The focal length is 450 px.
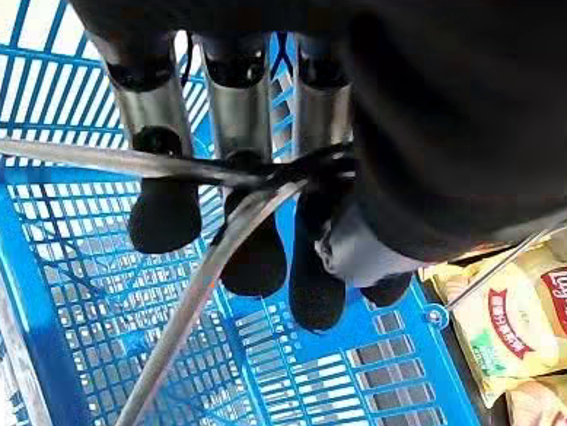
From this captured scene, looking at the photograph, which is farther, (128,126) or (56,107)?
(56,107)

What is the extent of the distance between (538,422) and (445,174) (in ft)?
2.007

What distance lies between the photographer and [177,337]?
120 mm

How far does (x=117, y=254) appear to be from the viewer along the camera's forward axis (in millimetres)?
404

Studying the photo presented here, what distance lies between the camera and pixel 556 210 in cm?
6.9

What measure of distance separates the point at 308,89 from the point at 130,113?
0.046 meters

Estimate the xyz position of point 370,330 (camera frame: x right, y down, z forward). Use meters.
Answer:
(0.073, 0.099, 0.379)

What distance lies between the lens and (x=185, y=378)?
404mm

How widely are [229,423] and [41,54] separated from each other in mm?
338

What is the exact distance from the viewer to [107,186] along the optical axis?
1.383ft

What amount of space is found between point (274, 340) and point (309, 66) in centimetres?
36.3

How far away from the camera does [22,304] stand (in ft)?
0.501

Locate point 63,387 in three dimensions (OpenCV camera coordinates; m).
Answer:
(-0.079, 0.062, 0.151)

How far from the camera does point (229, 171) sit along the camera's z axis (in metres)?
0.120

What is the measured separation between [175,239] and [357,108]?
65 mm

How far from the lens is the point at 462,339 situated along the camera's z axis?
628 millimetres

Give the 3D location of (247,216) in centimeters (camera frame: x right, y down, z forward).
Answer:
(-0.9, 0.1, 11.1)

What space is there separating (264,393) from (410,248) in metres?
0.407

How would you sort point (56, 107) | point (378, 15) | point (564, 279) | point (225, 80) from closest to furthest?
point (378, 15) < point (225, 80) < point (56, 107) < point (564, 279)

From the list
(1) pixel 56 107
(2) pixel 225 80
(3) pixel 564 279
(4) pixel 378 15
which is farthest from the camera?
(3) pixel 564 279

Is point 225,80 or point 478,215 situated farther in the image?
point 225,80

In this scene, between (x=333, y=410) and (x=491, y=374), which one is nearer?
(x=333, y=410)

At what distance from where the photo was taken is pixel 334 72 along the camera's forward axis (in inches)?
4.61
